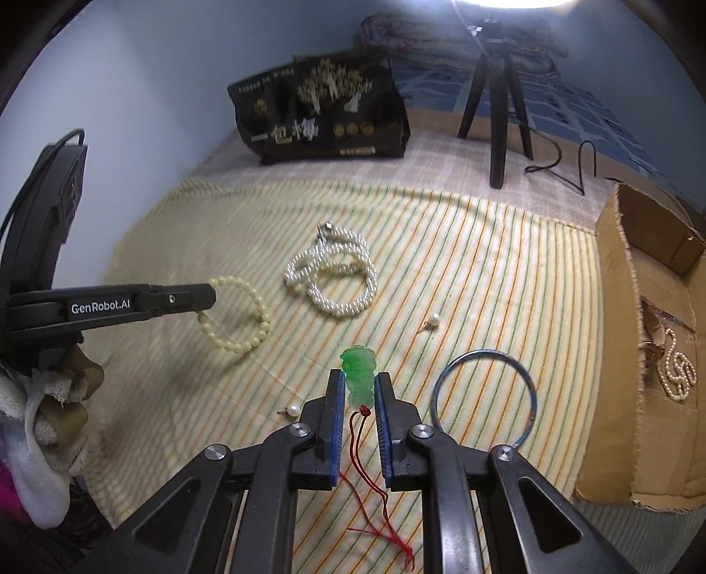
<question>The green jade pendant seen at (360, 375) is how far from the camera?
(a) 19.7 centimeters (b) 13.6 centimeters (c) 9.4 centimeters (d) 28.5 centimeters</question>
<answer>b</answer>
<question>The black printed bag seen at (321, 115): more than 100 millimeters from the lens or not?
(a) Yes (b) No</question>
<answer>a</answer>
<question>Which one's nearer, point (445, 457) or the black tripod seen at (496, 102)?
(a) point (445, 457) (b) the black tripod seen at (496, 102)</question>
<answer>a</answer>
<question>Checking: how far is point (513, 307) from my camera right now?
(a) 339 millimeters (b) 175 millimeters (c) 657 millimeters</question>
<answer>b</answer>
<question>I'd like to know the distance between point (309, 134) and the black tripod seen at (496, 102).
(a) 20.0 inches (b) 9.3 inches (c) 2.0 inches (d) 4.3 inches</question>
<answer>b</answer>
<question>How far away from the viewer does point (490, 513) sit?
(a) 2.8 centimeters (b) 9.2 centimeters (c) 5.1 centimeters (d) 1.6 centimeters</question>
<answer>c</answer>
